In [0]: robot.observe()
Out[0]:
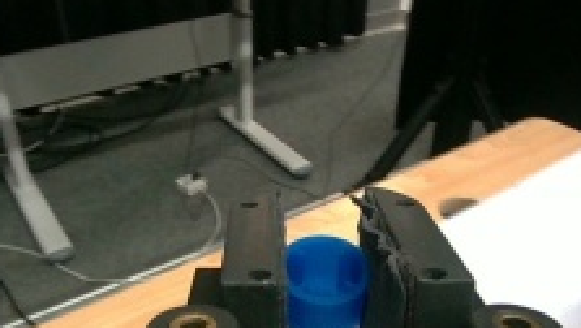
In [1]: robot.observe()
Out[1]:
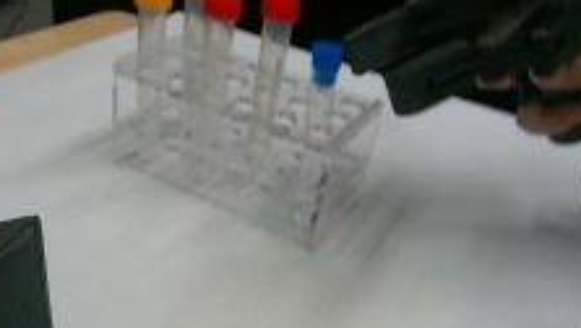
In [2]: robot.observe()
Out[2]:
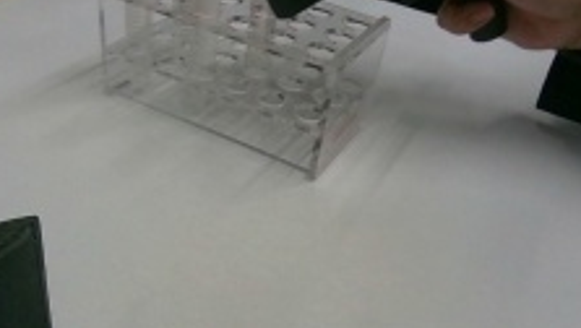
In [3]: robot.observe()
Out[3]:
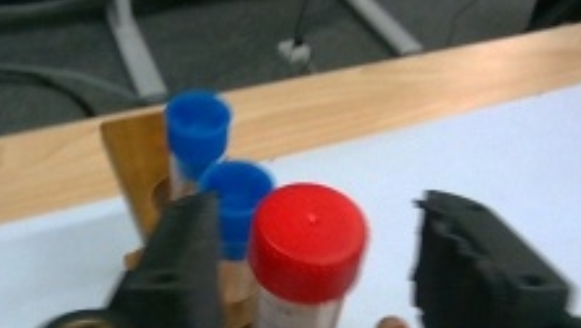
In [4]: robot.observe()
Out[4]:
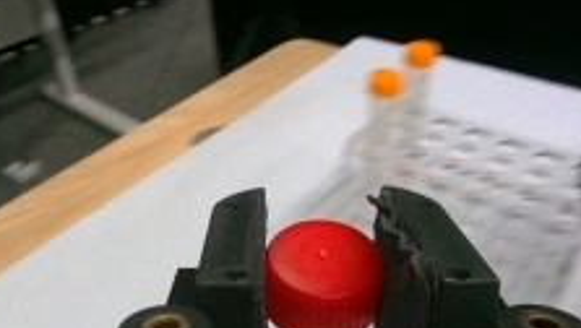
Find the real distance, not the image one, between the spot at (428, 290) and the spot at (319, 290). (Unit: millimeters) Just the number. 18
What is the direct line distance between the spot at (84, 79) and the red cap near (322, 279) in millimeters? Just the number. 2046
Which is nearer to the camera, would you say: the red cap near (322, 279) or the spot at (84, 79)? red cap near (322, 279)
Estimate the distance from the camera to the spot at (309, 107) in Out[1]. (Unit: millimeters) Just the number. 346
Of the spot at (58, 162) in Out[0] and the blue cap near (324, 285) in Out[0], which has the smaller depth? blue cap near (324, 285) in Out[0]
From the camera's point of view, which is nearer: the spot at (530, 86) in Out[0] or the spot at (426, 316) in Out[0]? spot at (426, 316) in Out[0]
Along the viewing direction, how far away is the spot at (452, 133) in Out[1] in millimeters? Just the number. 518
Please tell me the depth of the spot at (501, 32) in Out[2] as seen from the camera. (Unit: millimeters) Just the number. 357
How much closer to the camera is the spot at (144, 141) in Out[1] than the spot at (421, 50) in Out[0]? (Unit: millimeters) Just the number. 1177
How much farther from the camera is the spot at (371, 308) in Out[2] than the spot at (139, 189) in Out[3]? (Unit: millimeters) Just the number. 84
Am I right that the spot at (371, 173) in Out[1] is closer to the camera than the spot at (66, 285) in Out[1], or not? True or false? False
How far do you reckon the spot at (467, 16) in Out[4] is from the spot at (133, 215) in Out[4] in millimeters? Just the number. 891
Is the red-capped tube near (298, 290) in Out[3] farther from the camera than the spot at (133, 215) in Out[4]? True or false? False
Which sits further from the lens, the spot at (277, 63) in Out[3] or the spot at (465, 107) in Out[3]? spot at (277, 63) in Out[3]
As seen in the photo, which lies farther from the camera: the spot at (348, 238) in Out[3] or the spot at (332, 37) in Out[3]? spot at (332, 37) in Out[3]
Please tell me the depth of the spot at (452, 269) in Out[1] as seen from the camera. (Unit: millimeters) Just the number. 346
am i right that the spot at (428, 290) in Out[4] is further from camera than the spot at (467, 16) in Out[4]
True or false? False
